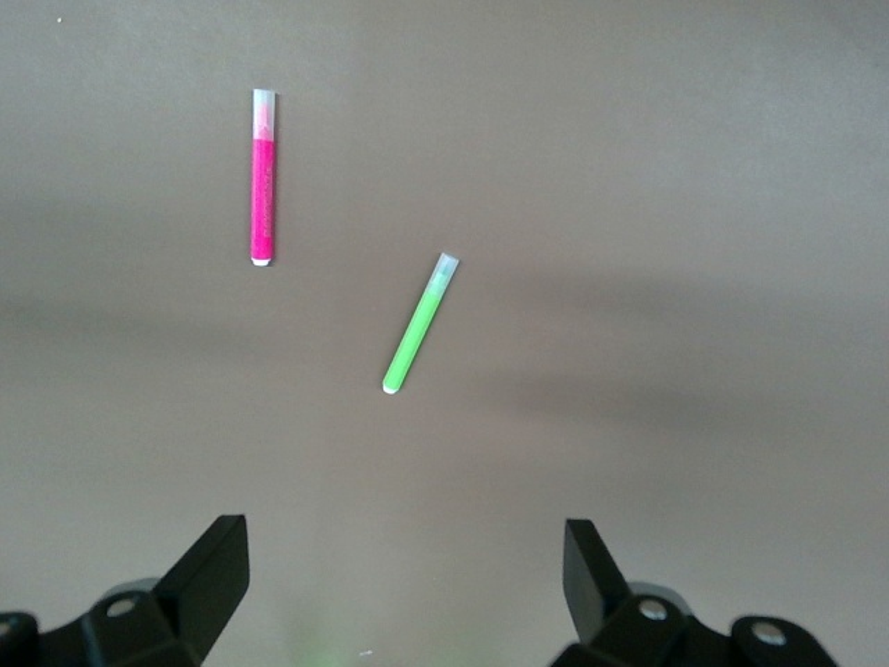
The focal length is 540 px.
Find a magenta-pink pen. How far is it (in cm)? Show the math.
Location: (264, 97)
Edge pixels: (261, 266), (264, 91)
Size in the image = sqrt((264 - 261)^2 + (266 - 91)^2) = 175 px
Actual size: about 13.2 cm
Distance = focal length * actual size / size in the image = 540 * 13.2 / 175 = 40.7 cm
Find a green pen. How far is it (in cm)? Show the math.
Location: (446, 267)
Edge pixels: (387, 392), (450, 256)
Size in the image = sqrt((450 - 387)^2 + (392 - 256)^2) = 150 px
Actual size: about 13.3 cm
Distance = focal length * actual size / size in the image = 540 * 13.3 / 150 = 47.9 cm
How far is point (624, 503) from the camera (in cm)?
52.7
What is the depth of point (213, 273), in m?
0.448
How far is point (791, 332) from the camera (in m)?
0.471
